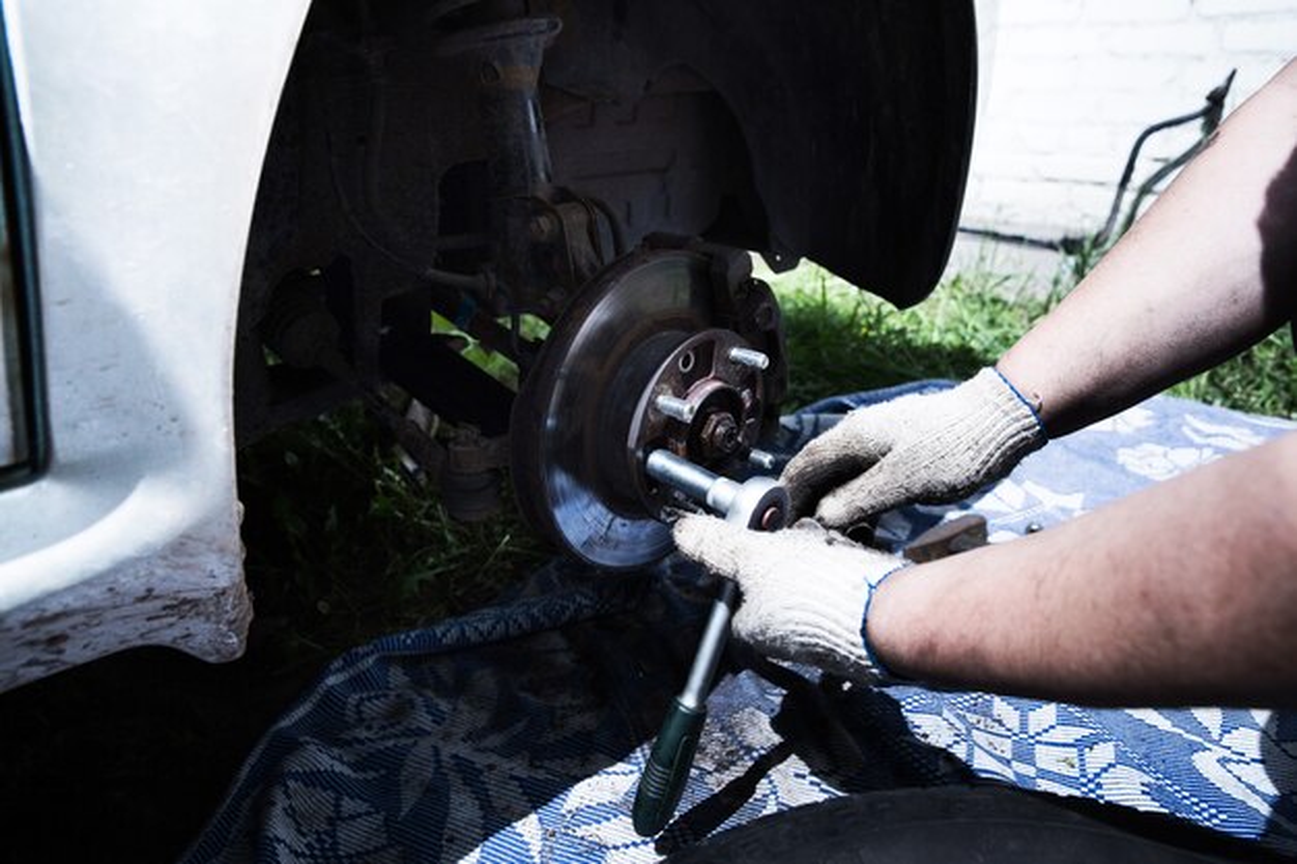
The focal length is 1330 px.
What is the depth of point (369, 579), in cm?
123.8
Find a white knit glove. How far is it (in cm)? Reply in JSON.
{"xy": [914, 450], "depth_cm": 86.0}
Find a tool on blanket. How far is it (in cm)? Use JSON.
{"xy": [690, 699], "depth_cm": 81.8}
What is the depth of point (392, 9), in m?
0.924
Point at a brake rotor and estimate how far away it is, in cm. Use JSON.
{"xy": [630, 402], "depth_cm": 99.4}
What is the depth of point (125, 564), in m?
0.654
